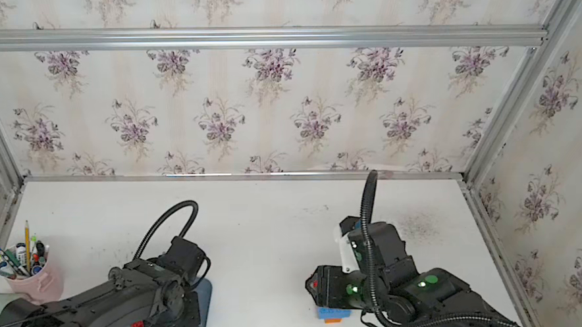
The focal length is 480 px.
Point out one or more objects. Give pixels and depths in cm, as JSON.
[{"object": "pink pen holder cup", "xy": [32, 285], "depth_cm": 92.7}]
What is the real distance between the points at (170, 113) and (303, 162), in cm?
37.1
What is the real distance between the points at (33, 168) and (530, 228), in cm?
120.6
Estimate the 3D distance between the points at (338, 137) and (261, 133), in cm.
19.6
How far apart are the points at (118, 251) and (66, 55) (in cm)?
43.9
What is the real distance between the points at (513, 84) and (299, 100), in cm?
46.9
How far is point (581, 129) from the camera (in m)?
0.926
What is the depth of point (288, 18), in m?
0.982
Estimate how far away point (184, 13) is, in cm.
96.5
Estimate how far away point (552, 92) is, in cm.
99.9
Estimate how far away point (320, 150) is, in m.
1.250
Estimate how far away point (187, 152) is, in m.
1.227
